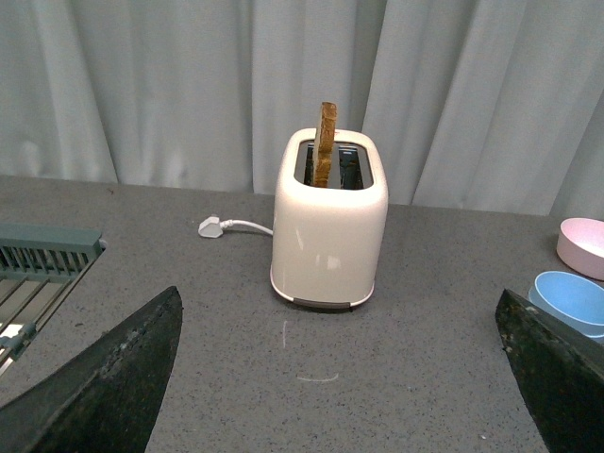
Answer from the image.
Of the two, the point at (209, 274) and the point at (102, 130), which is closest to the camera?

The point at (209, 274)

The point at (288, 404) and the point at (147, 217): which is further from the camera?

The point at (147, 217)

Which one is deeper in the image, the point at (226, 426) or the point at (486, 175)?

The point at (486, 175)

